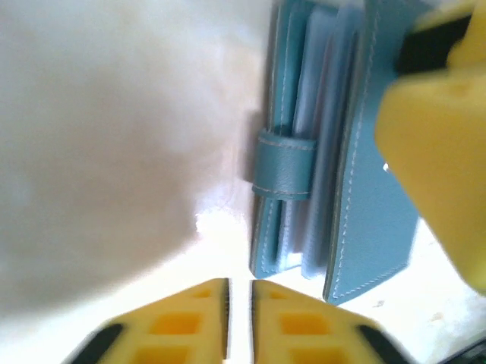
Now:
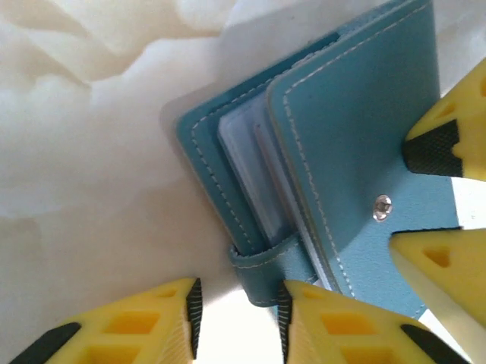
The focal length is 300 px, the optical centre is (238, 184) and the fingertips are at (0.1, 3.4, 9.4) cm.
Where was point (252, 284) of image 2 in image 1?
[263, 165]
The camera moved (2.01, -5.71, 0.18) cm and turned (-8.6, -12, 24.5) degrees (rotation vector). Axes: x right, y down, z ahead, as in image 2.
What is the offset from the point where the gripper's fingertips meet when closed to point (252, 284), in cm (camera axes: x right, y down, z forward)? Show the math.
Same point in image 1: (263, 165)
Lens distortion: small
Corrected for the turn = (263, 165) rotated by (8.6, 12, -24.5) degrees = (307, 96)
Disparity in y = 96 - 284 = -188 px
Pixels from centre = 96 - 184 = -88 px
Depth = (focal length * move down - pixels from centre * move ahead) / disparity = (300 * (-5.71) - (-88) * 0.18) / (-188) = (-1713 - (-15.84)) / (-188) = -1697.16 / (-188) = 9.0 cm
Right of the camera = (x - centre x) * depth / focal length = (252 - 238) * 9.0 / 300 = 0.4 cm
Down from the camera = (y - centre y) * depth / focal length = (284 - 184) * 9.0 / 300 = 3.0 cm
Offset = (right, down, depth) - fingertips = (0.4, 3.0, 9.0) - (0.1, 3.4, 9.4) = (0.3, -0.4, -0.4) cm
Between the fingers? yes
